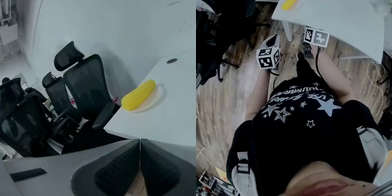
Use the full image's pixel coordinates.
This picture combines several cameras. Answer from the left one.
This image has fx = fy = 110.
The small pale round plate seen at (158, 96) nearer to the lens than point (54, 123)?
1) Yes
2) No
1
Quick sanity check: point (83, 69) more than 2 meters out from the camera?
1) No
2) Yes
1
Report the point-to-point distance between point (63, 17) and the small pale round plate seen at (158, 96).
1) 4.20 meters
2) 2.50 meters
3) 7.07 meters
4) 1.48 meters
4
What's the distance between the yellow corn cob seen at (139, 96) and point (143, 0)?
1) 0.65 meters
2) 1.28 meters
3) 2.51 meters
1
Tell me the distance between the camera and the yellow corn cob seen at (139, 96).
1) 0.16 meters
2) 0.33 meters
2
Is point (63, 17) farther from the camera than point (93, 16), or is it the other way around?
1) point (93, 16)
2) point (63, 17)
2
